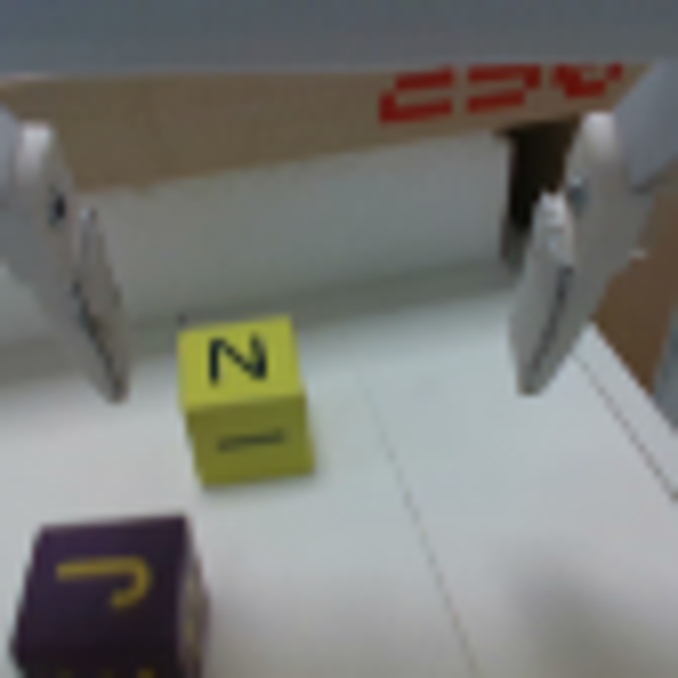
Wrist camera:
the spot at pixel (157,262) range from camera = 296mm.
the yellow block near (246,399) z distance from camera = 227mm.
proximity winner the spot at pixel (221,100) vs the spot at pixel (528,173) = The spot at pixel (221,100).
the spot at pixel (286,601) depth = 222mm.
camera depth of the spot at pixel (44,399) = 279mm.
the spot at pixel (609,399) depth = 268mm.
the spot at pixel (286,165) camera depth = 284mm.
